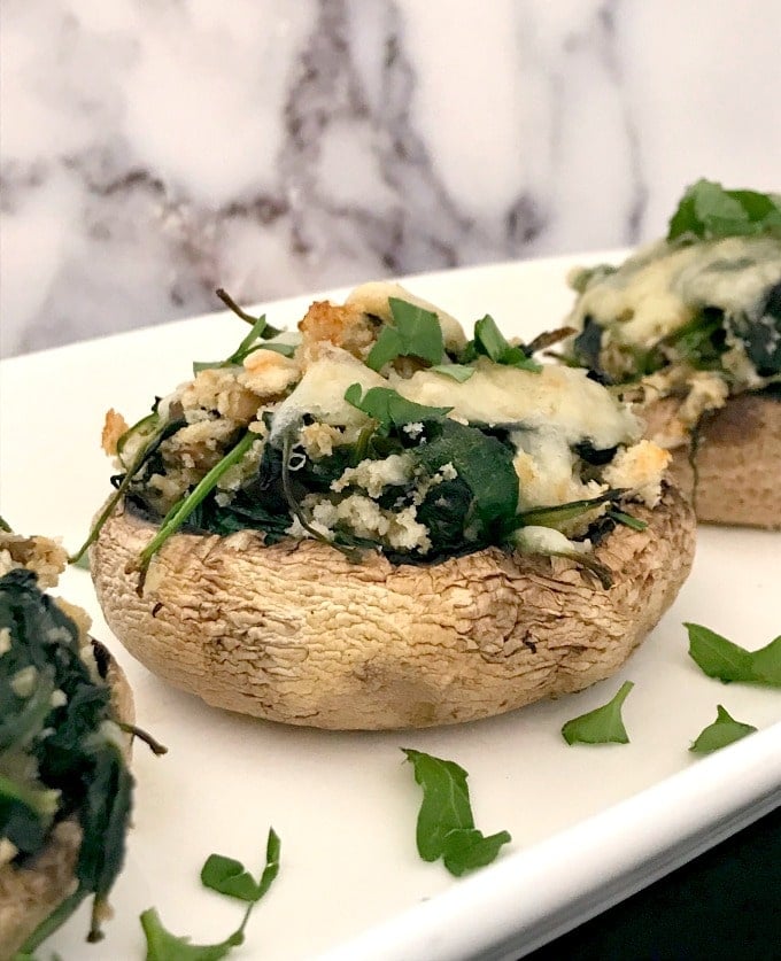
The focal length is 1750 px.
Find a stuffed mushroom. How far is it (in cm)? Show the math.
Pixel: (388, 522)
Endpoints: (94, 527), (691, 518)
Span in pixels = √((691 - 94)² + (527 - 518)²) = 597 px
Physical span ≈ 6.4 cm
Depth = focal length · physical span / span in pixels = 1750 · 6.4 / 597 = 18.8 cm
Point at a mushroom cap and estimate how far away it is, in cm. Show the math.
Pixel: (385, 620)
Endpoints: (109, 625), (660, 615)
Span in pixels = √((660 - 109)² + (625 - 615)²) = 551 px
Physical span ≈ 5.8 cm
Depth = focal length · physical span / span in pixels = 1750 · 5.8 / 551 = 18.4 cm
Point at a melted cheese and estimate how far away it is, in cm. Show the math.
Pixel: (528, 401)
Endpoints: (391, 380), (636, 421)
Span in pixels = √((636 - 391)² + (421 - 380)²) = 248 px
Physical span ≈ 2.8 cm
Depth = focal length · physical span / span in pixels = 1750 · 2.8 / 248 = 19.8 cm
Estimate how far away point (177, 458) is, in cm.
19.6
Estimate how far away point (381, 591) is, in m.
0.18
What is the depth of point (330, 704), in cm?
18.3
